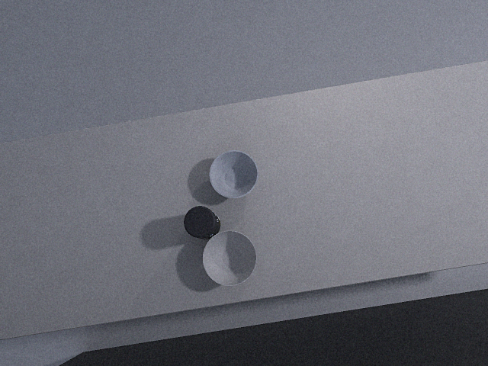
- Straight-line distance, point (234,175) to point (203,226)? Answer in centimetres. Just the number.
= 18.7
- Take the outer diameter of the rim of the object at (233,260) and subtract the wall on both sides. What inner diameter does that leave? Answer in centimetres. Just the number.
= 12.6
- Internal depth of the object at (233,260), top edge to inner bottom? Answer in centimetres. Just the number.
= 6.1
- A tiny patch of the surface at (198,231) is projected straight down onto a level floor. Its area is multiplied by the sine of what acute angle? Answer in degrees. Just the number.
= 89
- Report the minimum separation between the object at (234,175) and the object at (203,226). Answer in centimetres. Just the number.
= 4.6
